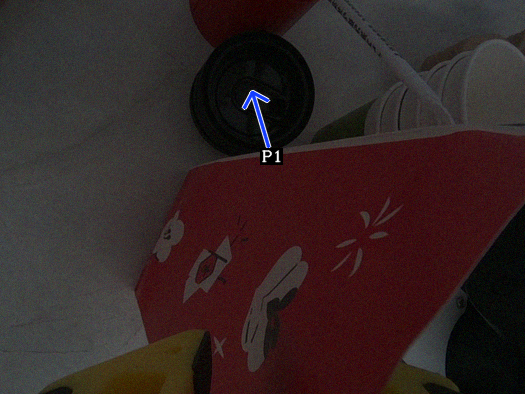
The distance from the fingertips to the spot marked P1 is 23 centimetres.
